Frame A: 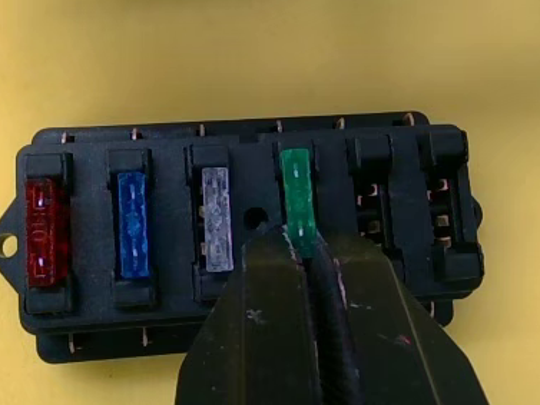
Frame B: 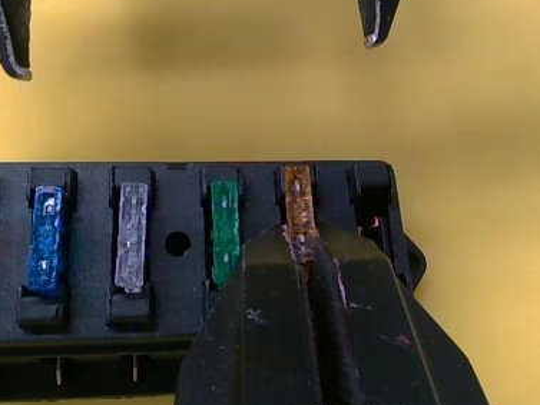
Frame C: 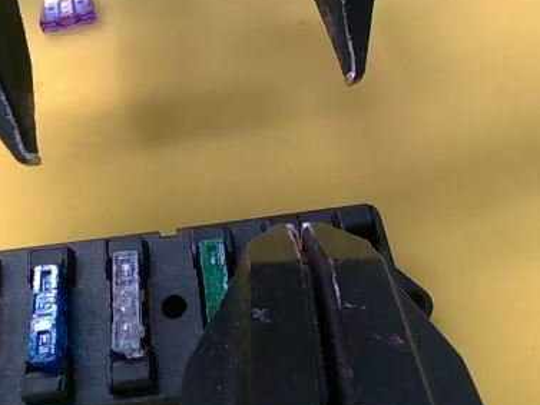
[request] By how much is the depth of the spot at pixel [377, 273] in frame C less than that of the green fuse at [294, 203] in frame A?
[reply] 0.029m
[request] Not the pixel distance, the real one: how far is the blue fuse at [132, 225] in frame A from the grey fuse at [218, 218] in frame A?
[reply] about 0.016m
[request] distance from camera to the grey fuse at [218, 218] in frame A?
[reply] about 0.104m
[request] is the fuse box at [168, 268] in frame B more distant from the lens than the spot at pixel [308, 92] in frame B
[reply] no
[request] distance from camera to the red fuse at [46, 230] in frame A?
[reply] about 0.099m
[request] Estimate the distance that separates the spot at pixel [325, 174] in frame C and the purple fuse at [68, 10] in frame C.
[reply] about 0.101m
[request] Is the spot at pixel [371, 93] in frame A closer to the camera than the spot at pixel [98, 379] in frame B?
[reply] no
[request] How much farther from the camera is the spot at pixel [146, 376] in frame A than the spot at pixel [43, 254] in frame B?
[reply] 0.029m
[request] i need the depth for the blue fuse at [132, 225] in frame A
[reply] about 0.101m
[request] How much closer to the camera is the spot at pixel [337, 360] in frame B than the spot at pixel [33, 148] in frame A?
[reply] 0.038m
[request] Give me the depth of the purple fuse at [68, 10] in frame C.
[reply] about 0.178m
